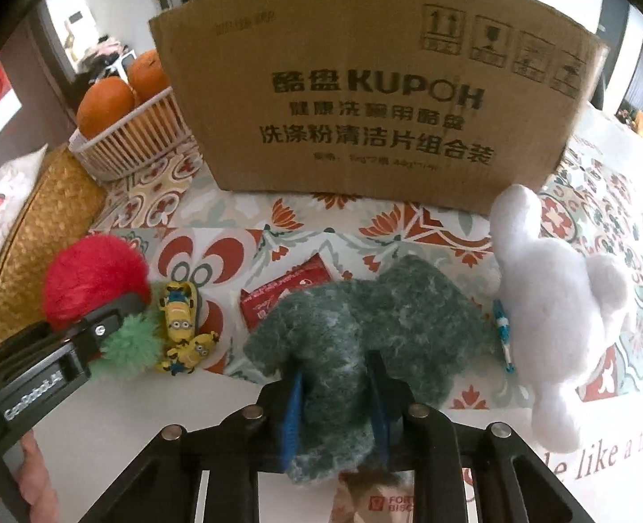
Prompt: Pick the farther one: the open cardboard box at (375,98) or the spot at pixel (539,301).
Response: open cardboard box at (375,98)

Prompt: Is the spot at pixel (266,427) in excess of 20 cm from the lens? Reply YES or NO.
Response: NO.

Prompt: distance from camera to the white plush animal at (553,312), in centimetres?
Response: 8.8

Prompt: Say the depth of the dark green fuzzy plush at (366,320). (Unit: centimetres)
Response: 11.6

